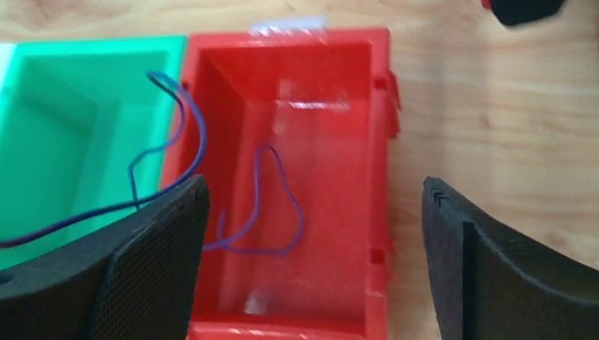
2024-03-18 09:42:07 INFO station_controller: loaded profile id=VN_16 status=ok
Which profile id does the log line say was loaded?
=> VN_16
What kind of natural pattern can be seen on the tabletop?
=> Wood grain
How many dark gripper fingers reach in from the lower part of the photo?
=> Two
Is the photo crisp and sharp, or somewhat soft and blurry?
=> Somewhat soft and blurry
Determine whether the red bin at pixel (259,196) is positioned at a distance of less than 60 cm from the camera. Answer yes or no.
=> Yes.
